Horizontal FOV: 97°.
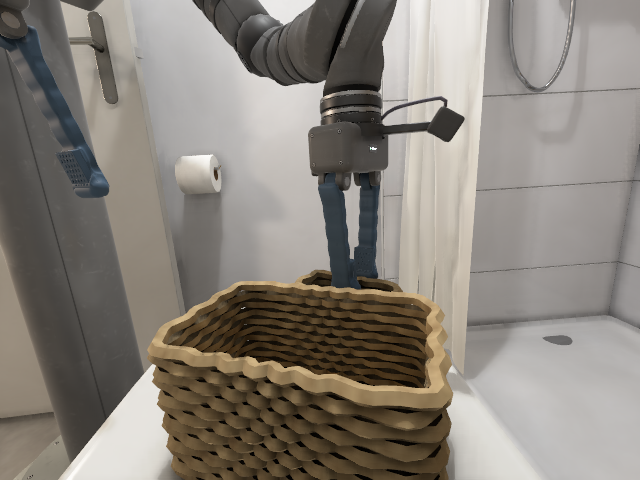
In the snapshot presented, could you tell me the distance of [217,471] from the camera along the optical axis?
0.195m

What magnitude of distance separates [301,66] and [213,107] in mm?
665

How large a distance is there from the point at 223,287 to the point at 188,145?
0.489 meters

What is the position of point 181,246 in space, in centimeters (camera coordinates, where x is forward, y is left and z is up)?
(97.4, 47.5, -2.2)

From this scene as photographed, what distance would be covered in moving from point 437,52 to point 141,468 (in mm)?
947

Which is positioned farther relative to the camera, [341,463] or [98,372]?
[98,372]

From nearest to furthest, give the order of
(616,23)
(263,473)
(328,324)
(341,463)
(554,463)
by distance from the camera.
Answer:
(341,463)
(263,473)
(328,324)
(554,463)
(616,23)

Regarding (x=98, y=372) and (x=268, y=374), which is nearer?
(x=268, y=374)

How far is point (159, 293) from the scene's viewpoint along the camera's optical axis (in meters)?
0.845

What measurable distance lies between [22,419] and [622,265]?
83.01 inches

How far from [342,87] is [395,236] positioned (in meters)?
0.787

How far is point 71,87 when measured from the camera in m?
0.466

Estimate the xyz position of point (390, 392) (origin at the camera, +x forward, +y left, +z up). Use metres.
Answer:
(0.137, -0.034, -0.074)

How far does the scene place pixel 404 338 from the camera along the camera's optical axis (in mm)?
251

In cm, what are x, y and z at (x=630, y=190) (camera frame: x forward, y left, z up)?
(101.2, -110.7, 17.7)

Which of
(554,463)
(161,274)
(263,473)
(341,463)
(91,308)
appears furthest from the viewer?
(161,274)

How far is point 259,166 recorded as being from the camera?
930mm

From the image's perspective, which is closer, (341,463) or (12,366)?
(341,463)

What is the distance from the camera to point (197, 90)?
34.26 inches

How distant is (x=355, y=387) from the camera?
14.1 centimetres

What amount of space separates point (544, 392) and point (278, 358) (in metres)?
0.876

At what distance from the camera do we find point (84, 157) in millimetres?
233

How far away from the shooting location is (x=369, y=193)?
0.341 metres
